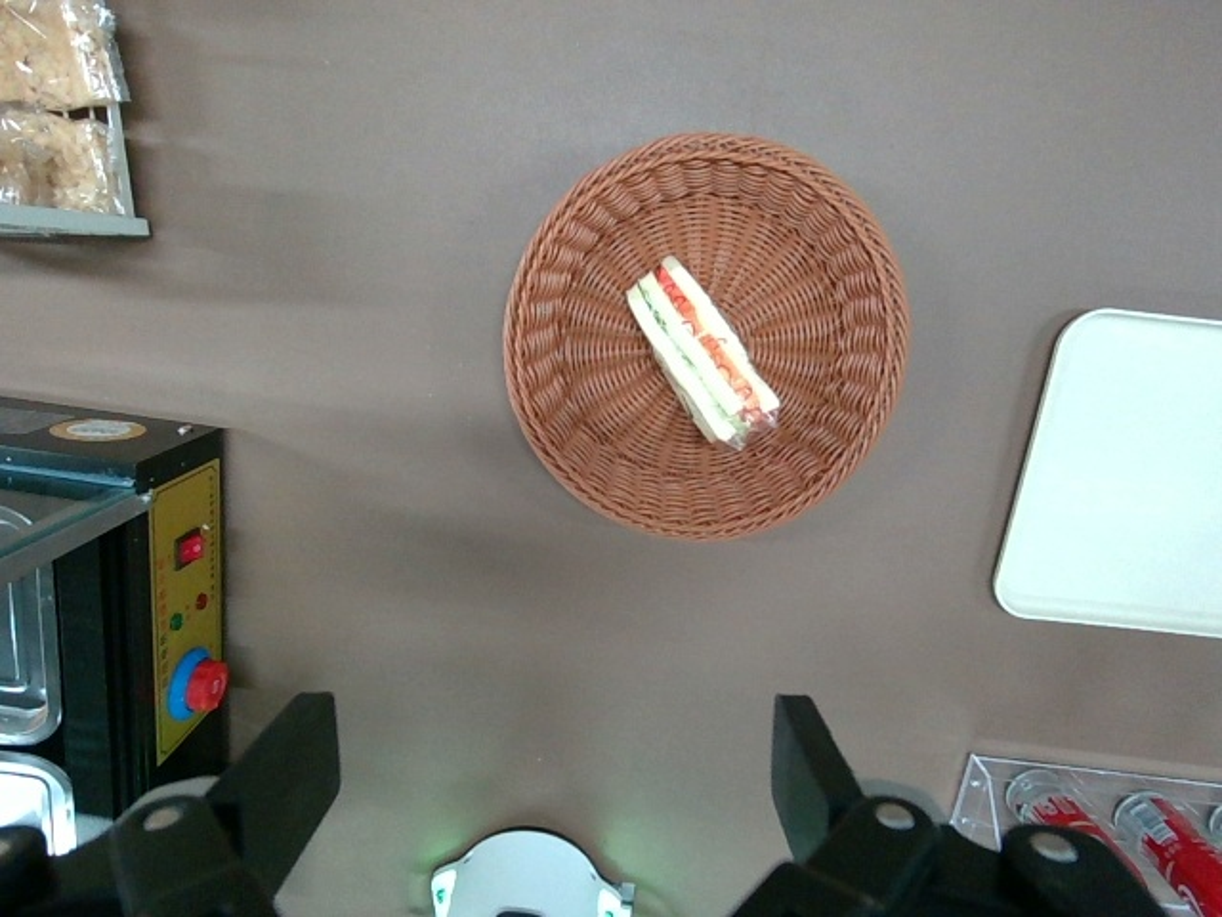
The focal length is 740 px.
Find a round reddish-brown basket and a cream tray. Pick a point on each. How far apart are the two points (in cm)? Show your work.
Round reddish-brown basket: pixel (573, 402), depth ≈ 59.3 cm
Cream tray: pixel (1125, 480), depth ≈ 61.4 cm
Offset across the image ≈ 46.4 cm
Depth offset = 61.4 - 59.3 = 2.1 cm
Total distance = sqrt(offset across the image^2 + depth offset^2) = sqrt(46.4^2 + 2.1^2) = 46.4 cm
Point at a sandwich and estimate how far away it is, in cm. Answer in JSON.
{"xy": [701, 354], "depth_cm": 50.3}
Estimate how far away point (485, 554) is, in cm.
64.6
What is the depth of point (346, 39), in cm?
53.9
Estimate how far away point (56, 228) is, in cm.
50.9
